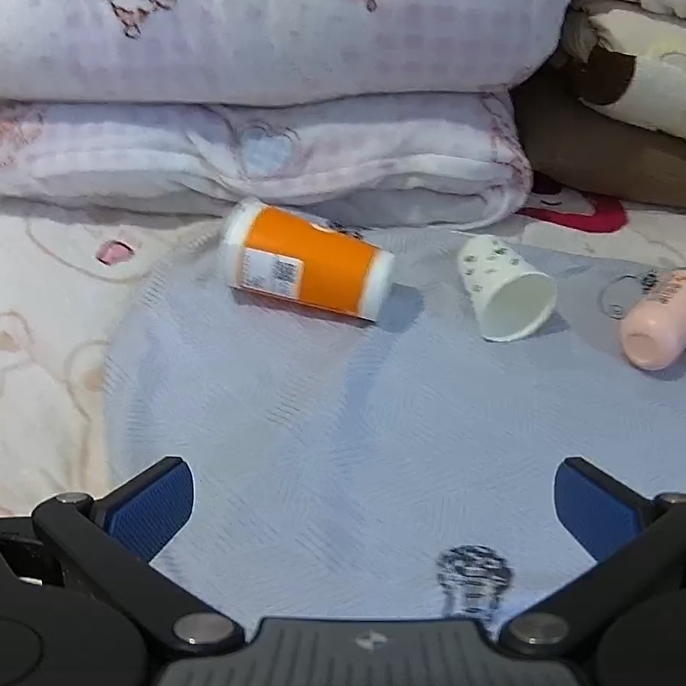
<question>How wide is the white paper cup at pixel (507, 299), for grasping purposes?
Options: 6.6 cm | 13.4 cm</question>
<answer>6.6 cm</answer>
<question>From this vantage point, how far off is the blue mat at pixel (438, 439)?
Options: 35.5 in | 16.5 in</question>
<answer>16.5 in</answer>
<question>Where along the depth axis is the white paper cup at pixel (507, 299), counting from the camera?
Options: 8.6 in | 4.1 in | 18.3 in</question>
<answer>18.3 in</answer>
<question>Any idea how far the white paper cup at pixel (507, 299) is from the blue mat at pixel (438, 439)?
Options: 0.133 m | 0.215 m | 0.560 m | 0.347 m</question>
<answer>0.133 m</answer>
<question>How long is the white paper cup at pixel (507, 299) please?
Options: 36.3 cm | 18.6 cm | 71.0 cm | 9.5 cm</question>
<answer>9.5 cm</answer>
